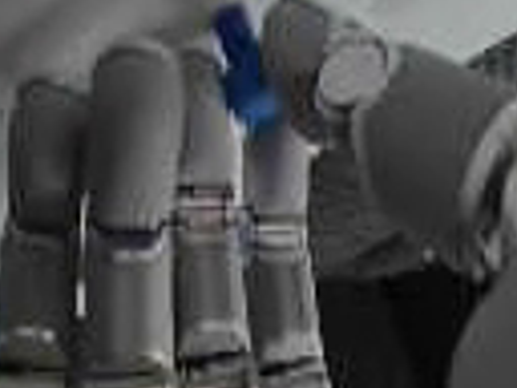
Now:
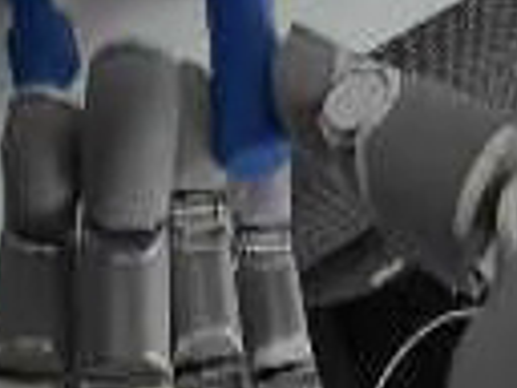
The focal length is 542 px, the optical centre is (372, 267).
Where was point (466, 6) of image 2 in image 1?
out of view
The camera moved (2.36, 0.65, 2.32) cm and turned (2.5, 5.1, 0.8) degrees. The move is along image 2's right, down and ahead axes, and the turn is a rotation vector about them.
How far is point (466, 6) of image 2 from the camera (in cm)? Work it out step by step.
In image 1: out of view, so can't triangulate
Depth ~ 24.4 cm
